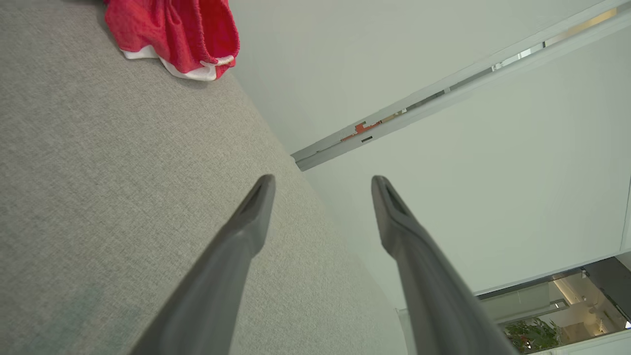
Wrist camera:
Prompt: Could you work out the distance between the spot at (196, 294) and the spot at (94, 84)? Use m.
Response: Around 0.214 metres.

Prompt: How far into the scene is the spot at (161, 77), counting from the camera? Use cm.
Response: Around 24.6 centimetres.

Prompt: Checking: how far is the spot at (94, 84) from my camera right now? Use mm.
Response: Around 181 millimetres.

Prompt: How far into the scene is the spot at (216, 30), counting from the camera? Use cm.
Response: Around 26.2 centimetres.

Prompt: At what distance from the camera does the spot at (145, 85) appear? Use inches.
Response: Around 8.8 inches.

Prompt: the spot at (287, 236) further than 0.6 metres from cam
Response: No.

